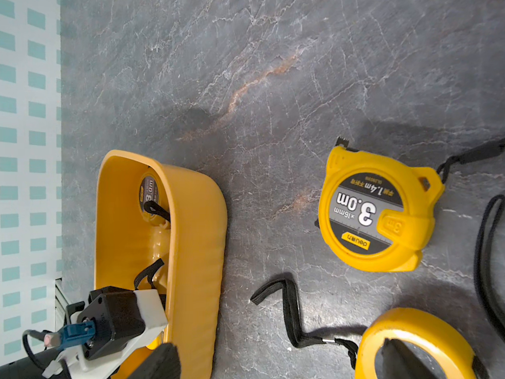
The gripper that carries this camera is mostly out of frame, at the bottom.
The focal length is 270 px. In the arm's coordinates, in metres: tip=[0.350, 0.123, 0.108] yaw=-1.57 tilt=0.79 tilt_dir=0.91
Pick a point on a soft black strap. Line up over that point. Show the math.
Soft black strap: at (282, 282)
Going straight down, the gripper lands at: (378, 292)
Error right in the image ~ -0.074 m
Error up in the image ~ -0.006 m, after correcting for the viewing angle (in raw pixels, the point is above the landing spot)
Image right, in the arm's axes = (cos(yaw), sin(yaw)) = (cos(-1.57), sin(-1.57)) = (0.001, -1.000)
Image up, in the arm's axes = (-sin(yaw), cos(yaw)) = (1.000, 0.001)
Move = error right * image right + error up * image up = -0.074 * (0.001, -1.000) + (-0.006) * (1.000, 0.001) = (-0.006, 0.074) m
Goal = tip + move = (0.350, 0.123) + (-0.006, 0.074) = (0.344, 0.197) m
Distance to move = sqrt((-0.006)**2 + 0.074**2) = 0.074 m
Lined up to begin with (within 0.02 m)? 0.074 >= 0.02, so no
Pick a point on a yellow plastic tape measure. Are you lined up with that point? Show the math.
Yellow plastic tape measure: at (379, 195)
Going straight down, the gripper lands at: (378, 292)
Error right in the image ~ 0.011 m
Error up in the image ~ 0.057 m
Image right, in the arm's axes = (cos(yaw), sin(yaw)) = (cos(-1.57), sin(-1.57)) = (0.001, -1.000)
Image up, in the arm's axes = (-sin(yaw), cos(yaw)) = (1.000, 0.001)
Move = error right * image right + error up * image up = 0.011 * (0.001, -1.000) + 0.057 * (1.000, 0.001) = (0.057, -0.011) m
Goal = tip + move = (0.350, 0.123) + (0.057, -0.011) = (0.407, 0.112) m
Distance to move = sqrt(0.057**2 + (-0.011)**2) = 0.058 m
Lined up (within 0.02 m)? 0.058 >= 0.02, so no
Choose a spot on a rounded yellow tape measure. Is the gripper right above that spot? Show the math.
Rounded yellow tape measure: at (411, 325)
Going straight down, the gripper lands at: (378, 292)
Error right in the image ~ 0.026 m
Error up in the image ~ -0.005 m
Image right, in the arm's axes = (cos(yaw), sin(yaw)) = (cos(-1.57), sin(-1.57)) = (0.001, -1.000)
Image up, in the arm's axes = (-sin(yaw), cos(yaw)) = (1.000, 0.001)
Move = error right * image right + error up * image up = 0.026 * (0.001, -1.000) + (-0.005) * (1.000, 0.001) = (-0.005, -0.026) m
Goal = tip + move = (0.350, 0.123) + (-0.005, -0.026) = (0.345, 0.097) m
Distance to move = sqrt((-0.005)**2 + (-0.026)**2) = 0.026 m
Lined up (within 0.02 m)? 0.026 >= 0.02, so no
